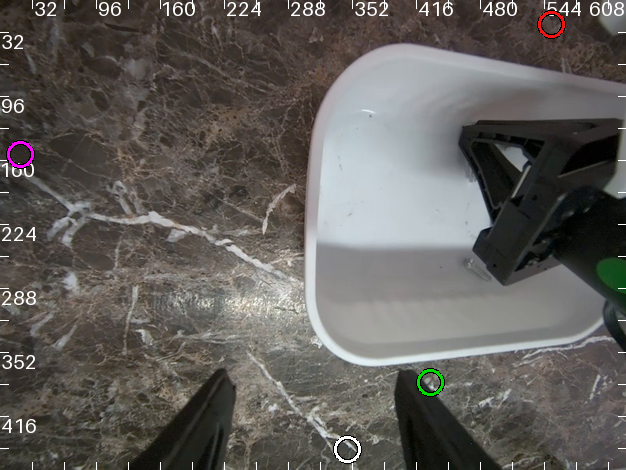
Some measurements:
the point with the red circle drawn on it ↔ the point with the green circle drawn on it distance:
30.3 centimetres.
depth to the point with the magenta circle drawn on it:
15.2 centimetres.
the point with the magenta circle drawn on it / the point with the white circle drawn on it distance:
34.3 centimetres.
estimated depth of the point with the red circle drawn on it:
19.5 centimetres.
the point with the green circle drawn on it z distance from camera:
26.8 centimetres.
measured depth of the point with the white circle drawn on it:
27.0 centimetres.
